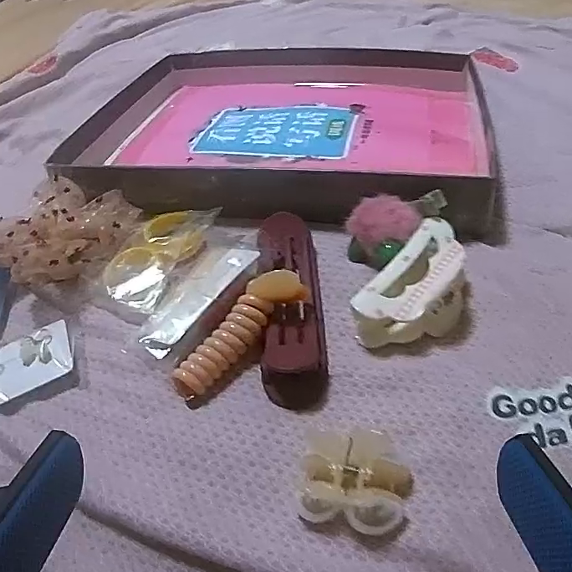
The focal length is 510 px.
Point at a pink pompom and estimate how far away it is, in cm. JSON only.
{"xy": [380, 217], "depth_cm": 26.7}
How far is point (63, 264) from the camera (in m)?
0.280
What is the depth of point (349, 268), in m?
0.282
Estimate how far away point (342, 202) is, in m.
0.296
